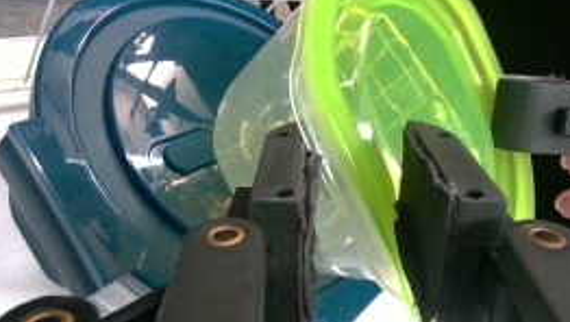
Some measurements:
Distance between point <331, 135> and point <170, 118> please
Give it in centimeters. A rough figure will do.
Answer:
Just about 9 cm.
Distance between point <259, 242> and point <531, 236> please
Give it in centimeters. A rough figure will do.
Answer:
Just about 4 cm.
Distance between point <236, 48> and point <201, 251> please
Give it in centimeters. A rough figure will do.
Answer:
Just about 16 cm.
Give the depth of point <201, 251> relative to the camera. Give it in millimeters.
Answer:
Approximately 69 mm.
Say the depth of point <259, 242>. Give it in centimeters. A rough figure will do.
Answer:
Roughly 7 cm.
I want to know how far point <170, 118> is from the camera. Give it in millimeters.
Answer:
About 172 mm from the camera.
